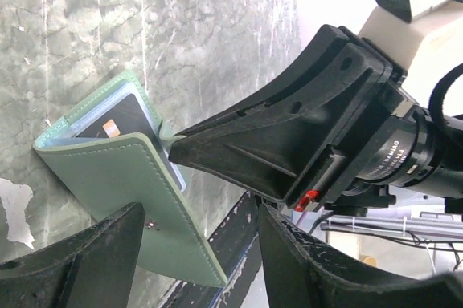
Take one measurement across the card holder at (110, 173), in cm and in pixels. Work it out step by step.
True size: about 13.5 cm
Edges: (78, 104), (223, 285)
Apparent size = sqrt((223 - 78)^2 + (285 - 104)^2) = 232 px
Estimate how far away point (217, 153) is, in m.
0.197
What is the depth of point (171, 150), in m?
0.195
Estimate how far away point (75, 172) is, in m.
0.157
